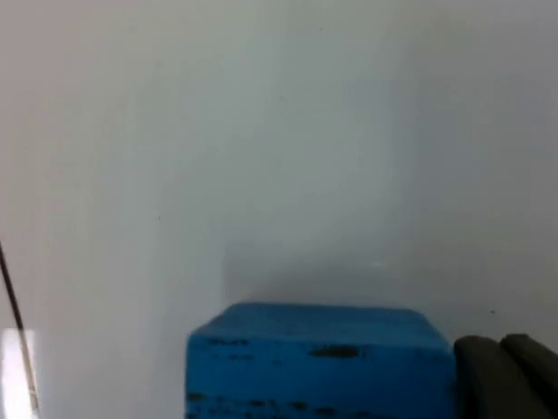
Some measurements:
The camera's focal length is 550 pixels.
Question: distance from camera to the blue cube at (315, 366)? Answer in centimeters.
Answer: 9.9cm

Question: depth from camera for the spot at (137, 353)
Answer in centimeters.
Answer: 15.6cm

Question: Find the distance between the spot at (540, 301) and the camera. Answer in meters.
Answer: 0.141m

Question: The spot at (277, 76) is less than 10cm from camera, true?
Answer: Nope

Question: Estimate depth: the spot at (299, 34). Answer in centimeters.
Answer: 15.6cm

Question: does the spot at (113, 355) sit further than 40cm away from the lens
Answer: Nope

